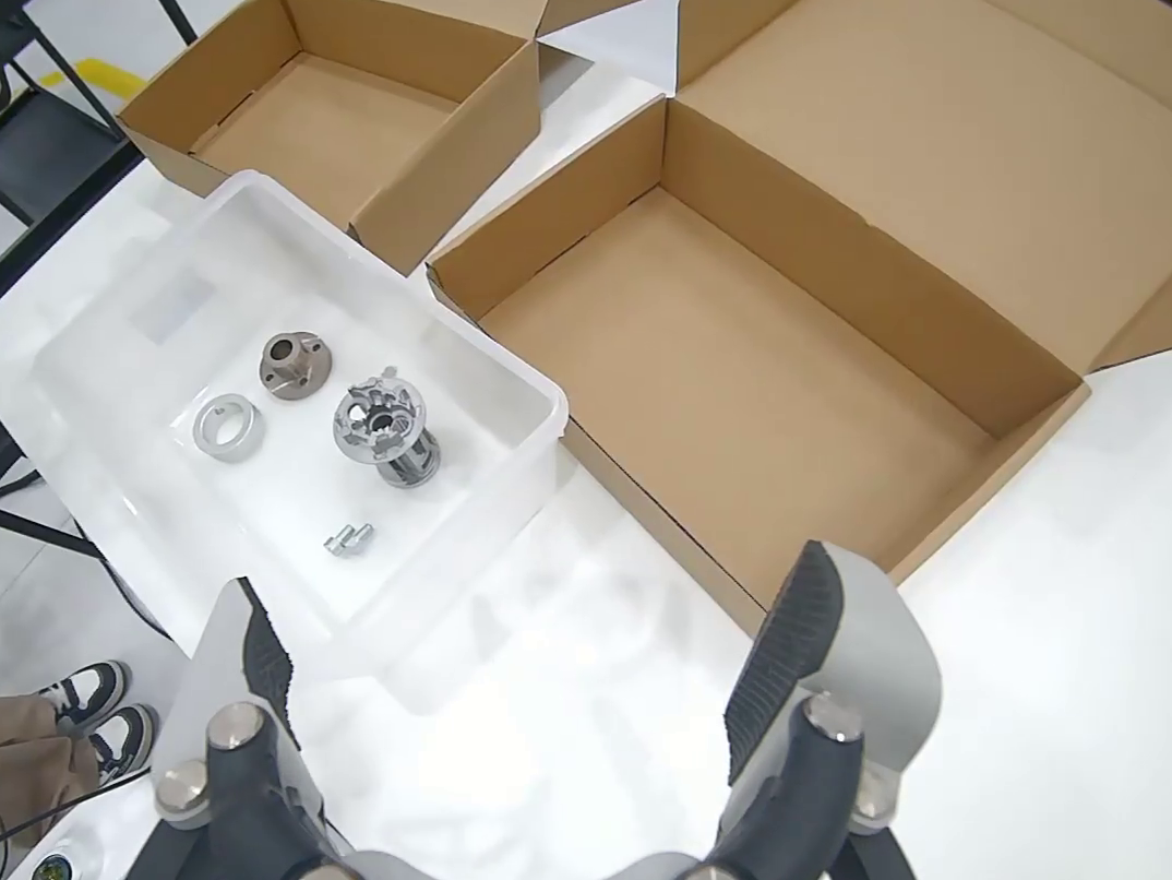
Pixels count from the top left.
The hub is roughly 51 mm across.
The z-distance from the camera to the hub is 383 mm.
